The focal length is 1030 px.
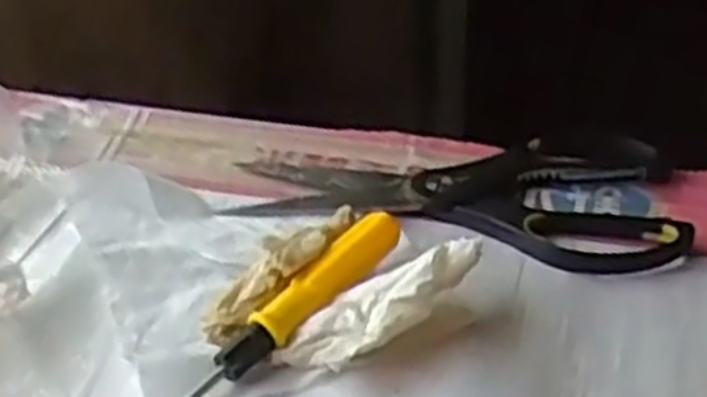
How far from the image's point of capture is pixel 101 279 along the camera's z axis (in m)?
0.458

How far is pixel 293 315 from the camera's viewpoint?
16.36 inches

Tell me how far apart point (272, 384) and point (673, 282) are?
0.186 meters

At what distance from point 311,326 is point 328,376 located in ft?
0.076

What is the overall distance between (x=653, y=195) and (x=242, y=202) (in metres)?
0.207

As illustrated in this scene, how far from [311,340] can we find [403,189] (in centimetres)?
12.8

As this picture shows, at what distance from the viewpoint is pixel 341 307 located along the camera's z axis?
1.363 feet

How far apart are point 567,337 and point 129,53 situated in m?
1.096

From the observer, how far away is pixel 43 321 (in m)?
0.439

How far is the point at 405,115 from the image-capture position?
2.760m

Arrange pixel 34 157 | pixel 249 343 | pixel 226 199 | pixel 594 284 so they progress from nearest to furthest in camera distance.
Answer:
pixel 249 343 → pixel 594 284 → pixel 226 199 → pixel 34 157

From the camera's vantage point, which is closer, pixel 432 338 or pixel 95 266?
pixel 432 338

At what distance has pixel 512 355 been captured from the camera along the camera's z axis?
410mm

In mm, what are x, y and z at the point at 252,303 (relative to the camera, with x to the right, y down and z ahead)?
(-41, 43, 427)

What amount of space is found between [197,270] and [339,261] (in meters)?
0.069

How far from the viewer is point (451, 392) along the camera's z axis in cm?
39.3

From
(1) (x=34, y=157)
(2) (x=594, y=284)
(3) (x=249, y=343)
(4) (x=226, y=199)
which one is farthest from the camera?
(1) (x=34, y=157)

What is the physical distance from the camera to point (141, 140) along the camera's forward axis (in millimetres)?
570

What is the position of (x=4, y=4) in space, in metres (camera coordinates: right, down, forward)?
(-0.427, -0.238, 1.294)

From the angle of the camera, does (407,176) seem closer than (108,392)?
No

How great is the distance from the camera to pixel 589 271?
1.503 ft

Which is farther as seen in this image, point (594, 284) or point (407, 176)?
point (407, 176)

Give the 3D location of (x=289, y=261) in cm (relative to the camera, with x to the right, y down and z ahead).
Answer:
(-2.6, 2.6, 42.8)
